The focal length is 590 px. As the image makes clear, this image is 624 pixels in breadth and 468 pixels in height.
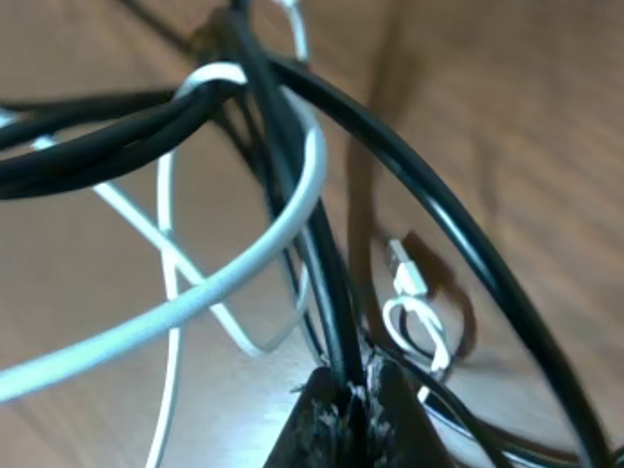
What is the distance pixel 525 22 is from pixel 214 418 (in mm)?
216

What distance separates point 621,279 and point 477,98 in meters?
0.088

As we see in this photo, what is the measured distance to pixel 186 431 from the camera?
278 millimetres

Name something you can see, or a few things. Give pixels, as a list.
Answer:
- white cable [189, 301]

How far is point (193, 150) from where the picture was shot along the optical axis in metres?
0.295

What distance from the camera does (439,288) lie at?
0.746ft

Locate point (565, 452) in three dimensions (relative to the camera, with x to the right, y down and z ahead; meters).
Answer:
(0.088, 0.076, 0.200)

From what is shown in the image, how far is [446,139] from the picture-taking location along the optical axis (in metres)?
0.233

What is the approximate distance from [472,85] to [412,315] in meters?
0.096

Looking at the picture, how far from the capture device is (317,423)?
74 millimetres

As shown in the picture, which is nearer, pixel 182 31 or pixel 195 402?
pixel 195 402

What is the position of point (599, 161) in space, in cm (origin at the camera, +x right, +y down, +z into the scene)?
(10.5, -2.6, 20.5)

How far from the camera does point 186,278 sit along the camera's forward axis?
28.6cm

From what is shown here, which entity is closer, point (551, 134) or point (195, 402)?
point (551, 134)

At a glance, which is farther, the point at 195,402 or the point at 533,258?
the point at 195,402

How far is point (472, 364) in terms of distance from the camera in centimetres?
21.9

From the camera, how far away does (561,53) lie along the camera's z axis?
0.215m
